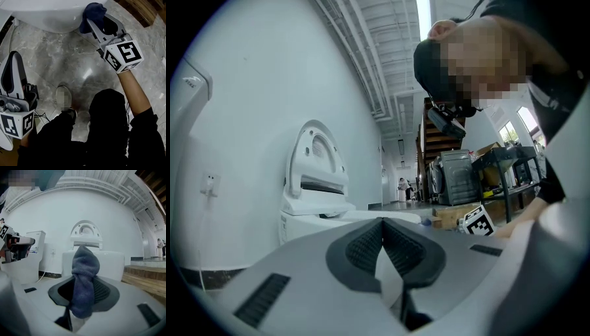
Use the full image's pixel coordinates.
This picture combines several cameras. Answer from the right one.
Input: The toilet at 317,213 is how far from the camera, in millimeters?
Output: It's 339 millimeters away.
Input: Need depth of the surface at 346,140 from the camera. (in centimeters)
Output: Looks like 114.0 centimeters.
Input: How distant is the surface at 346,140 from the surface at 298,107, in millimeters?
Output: The distance is about 661 millimeters.
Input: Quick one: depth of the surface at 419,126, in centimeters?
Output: Close to 285.8 centimeters.
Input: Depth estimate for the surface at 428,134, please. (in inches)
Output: It's 102.2 inches away.
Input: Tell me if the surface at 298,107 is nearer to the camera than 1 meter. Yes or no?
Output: Yes.
